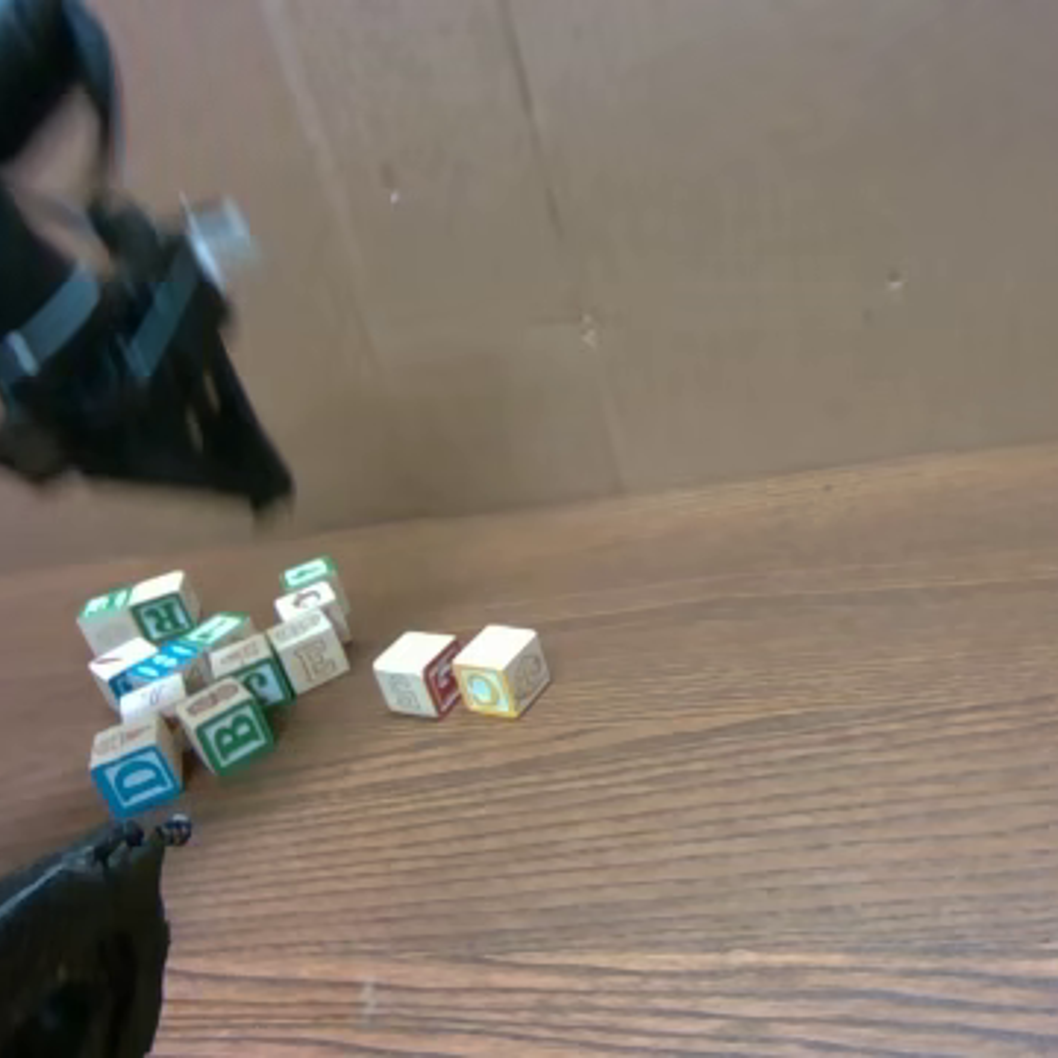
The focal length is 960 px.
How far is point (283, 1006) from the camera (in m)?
0.32
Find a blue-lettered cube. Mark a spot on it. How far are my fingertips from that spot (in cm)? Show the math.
Where the fingertips would meet: pixel (662, 875), depth: about 9.5 cm
Blue-lettered cube: pixel (133, 747), depth: about 43.2 cm
Ahead = object depth - fingertip depth = 43.2 - 9.5 = 33.7 cm
Right of the fingertips: about -24.2 cm
Down from the fingertips: about 6.7 cm
Total distance = sqrt(ahead^2 + right^2 + down^2) = sqrt(33.7^2 + (-24.2)^2 + 6.7^2) = 42.0 cm
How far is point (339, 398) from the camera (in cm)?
66.0
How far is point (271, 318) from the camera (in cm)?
64.0
